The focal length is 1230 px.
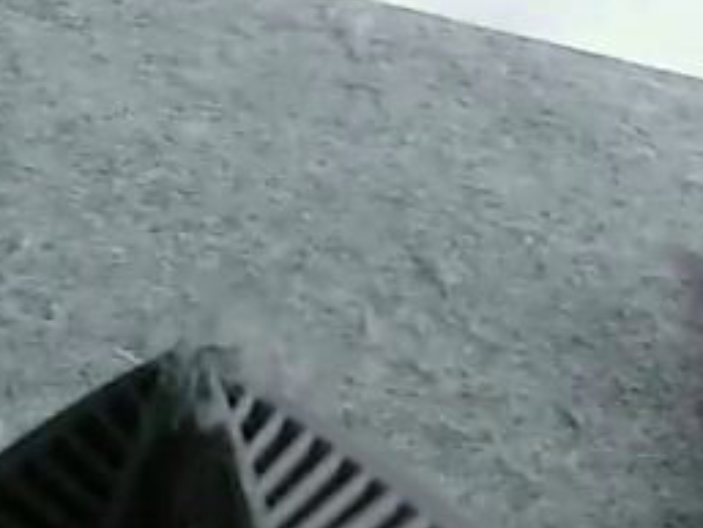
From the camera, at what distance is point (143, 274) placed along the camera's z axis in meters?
0.31

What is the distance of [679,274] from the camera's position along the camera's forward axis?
40.1 centimetres

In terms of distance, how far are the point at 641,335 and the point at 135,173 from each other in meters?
0.15

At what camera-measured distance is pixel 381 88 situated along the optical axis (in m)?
0.43

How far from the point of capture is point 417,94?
43.1 cm

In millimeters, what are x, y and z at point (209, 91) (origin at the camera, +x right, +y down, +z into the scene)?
(-45, -55, 388)

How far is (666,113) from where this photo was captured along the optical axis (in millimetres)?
487

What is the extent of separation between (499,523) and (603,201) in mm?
161

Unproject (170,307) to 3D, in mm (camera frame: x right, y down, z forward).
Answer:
(-45, 11, 307)

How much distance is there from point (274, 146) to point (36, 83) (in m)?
0.07

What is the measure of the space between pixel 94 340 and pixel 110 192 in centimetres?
5.7

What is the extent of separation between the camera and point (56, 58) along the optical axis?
14.65 inches

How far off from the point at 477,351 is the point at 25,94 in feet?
0.49

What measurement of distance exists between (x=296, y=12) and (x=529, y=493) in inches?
8.44

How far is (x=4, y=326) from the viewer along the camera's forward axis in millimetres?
282

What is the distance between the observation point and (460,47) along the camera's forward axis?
0.47 m

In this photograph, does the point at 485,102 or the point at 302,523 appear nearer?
the point at 302,523

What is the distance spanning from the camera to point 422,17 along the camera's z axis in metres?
0.48

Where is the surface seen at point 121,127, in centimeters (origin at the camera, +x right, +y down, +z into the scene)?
(-6.8, -4.0, 35.7)
